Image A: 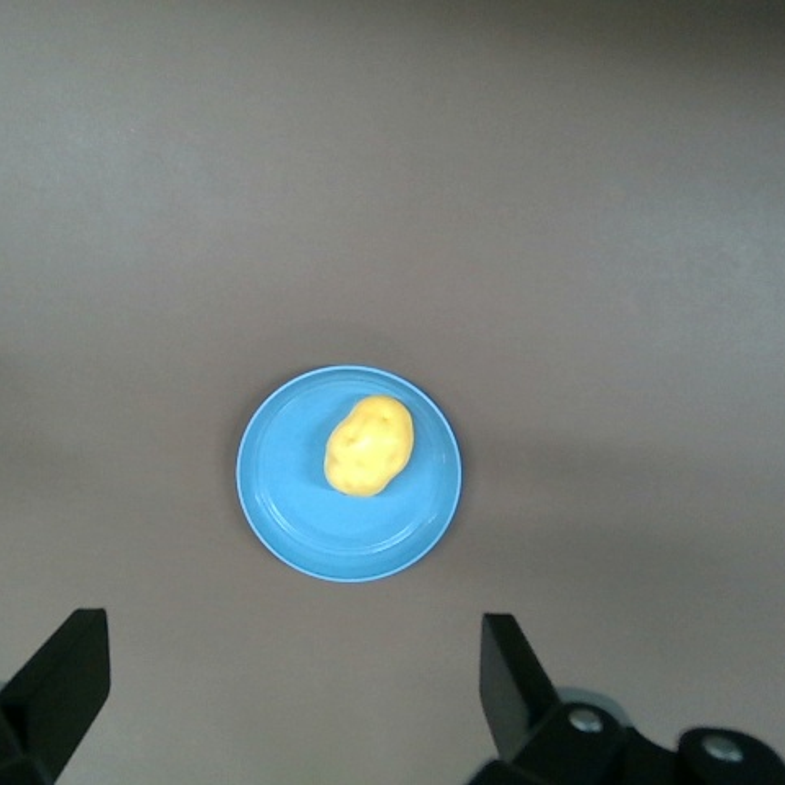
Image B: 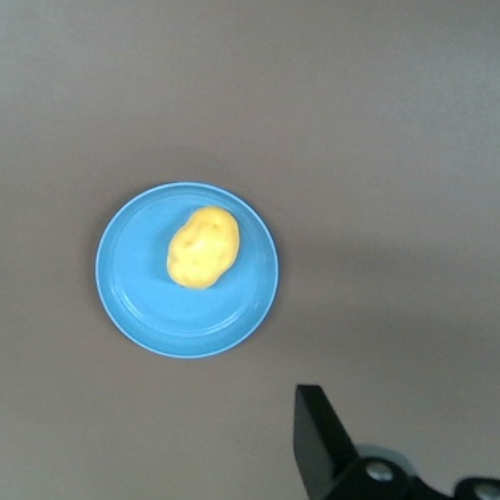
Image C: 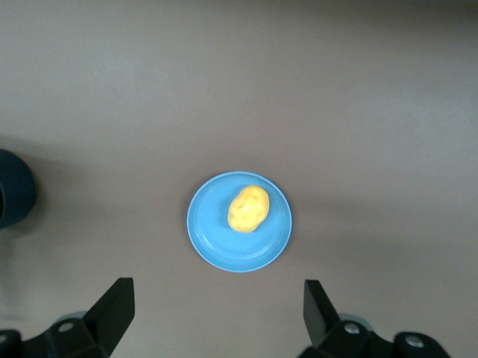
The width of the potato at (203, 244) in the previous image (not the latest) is 6.4 cm.
